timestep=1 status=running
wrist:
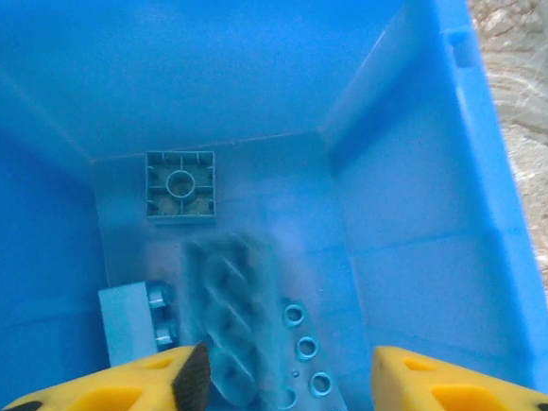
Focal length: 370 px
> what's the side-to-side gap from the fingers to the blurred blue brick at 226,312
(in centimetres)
left by 2.7
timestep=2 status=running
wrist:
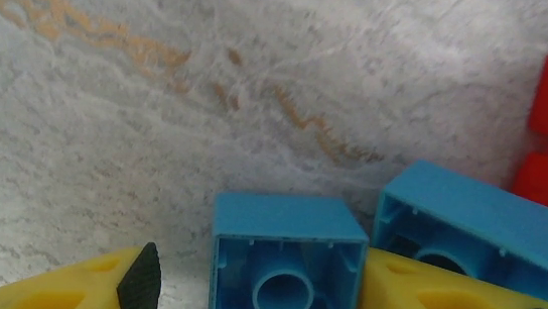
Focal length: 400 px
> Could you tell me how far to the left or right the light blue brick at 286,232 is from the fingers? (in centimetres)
right by 0.7
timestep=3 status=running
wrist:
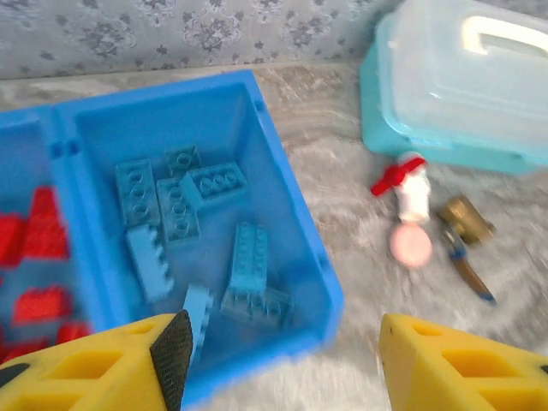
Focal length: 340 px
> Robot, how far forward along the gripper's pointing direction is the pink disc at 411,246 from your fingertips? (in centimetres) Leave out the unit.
25.4
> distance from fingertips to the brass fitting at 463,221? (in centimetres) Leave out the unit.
36.9
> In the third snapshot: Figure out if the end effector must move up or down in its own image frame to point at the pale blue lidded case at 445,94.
up
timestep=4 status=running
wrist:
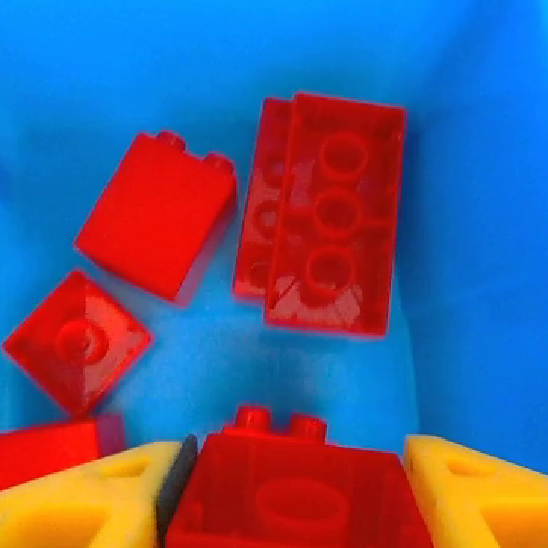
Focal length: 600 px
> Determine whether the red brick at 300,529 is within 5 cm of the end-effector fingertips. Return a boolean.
True
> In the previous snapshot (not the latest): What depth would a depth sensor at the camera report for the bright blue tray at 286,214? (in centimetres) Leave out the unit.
27.2
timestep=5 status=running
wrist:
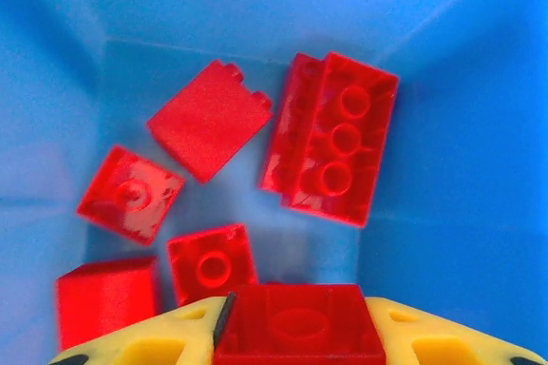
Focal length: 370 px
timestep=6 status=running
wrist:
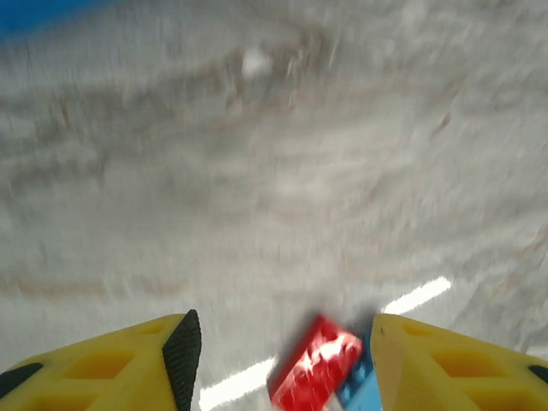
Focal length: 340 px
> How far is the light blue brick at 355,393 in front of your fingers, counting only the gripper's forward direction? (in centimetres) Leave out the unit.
6.8
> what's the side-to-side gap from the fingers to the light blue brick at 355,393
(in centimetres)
right by 4.6
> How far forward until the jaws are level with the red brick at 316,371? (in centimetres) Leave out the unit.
7.9
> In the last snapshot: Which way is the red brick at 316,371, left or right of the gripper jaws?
right
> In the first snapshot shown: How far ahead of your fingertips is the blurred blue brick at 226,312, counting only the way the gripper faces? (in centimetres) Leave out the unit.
6.3
